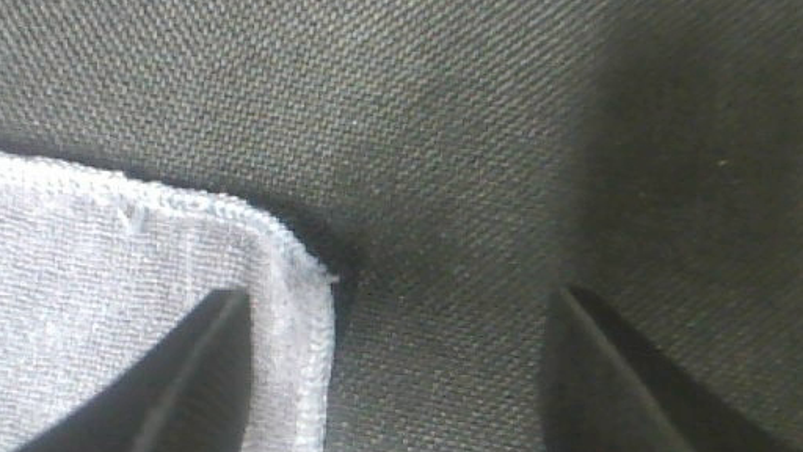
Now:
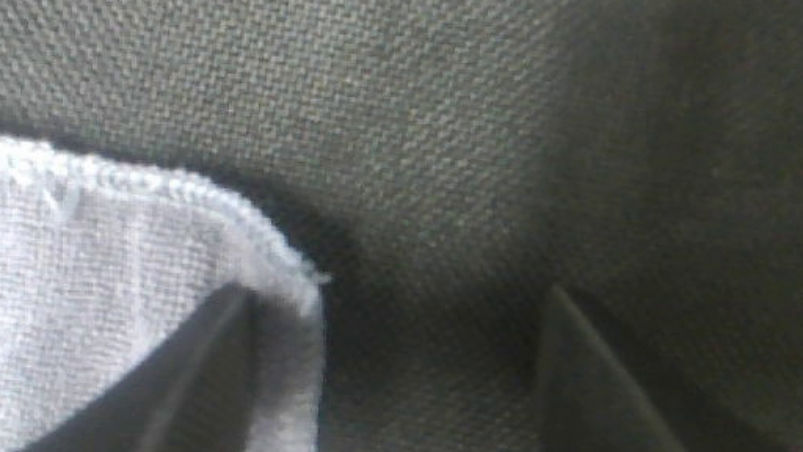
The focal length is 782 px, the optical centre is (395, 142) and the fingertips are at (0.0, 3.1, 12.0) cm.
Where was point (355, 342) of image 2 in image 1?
[359, 328]
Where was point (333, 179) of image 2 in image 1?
[342, 200]
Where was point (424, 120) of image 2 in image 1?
[414, 154]
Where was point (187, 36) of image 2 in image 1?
[229, 89]
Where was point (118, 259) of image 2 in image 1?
[173, 264]
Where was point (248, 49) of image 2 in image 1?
[277, 98]
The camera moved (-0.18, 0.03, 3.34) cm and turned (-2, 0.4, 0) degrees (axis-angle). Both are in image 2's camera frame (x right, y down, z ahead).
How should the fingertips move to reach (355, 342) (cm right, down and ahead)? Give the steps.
Match in image 1: (359, 328)
Lens distortion: small
Without the rotation = (359, 328) rotated by (2, -0.4, 0) degrees = (354, 299)
Disparity in y = 299 - 342 = -43 px
Pixels from centre = 299 - 142 = 157 px
Depth = (focal length · move down - pixels from centre · move ahead) / disparity = (782 · 0.03 - 157 · 3.34) / (-43) = (23.46 - 524.38) / (-43) = -500.92 / (-43) = 11.6 cm
Right of the camera = (x - centre x) · depth / focal length = (355 - 395) · 11.6 / 782 = -0.6 cm
Down from the camera = (y - centre y) · depth / focal length = (342 - 142) · 11.6 / 782 = 3.0 cm
Offset = (right, down, depth) - fingertips = (-0.6, 3.0, 11.6) - (0.0, 3.1, 12.0) = (-0.6, -0.1, -0.4) cm
Is that point where the fingertips would close? yes
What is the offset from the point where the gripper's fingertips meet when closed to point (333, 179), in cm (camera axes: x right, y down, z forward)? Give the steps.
Match in image 1: (342, 200)
Lens distortion: small
Without the rotation = (342, 200) rotated by (2, -0.4, 0) degrees = (337, 173)
Disparity in y = 173 - 179 = -6 px, too small to triangulate
Depth ≈ 12.3 cm
Right of the camera = (x - centre x) · depth / focal length = (333 - 395) · 12.3 / 782 = -1.0 cm
Down from the camera = (y - centre y) · depth / focal length = (179 - 142) · 12.3 / 782 = 0.6 cm
Offset = (right, down, depth) - fingertips = (-1.0, 0.6, 12.3) - (0.0, 3.1, 12.0) = (-1.0, -2.5, 0.3) cm
Is that point where the fingertips would close? no
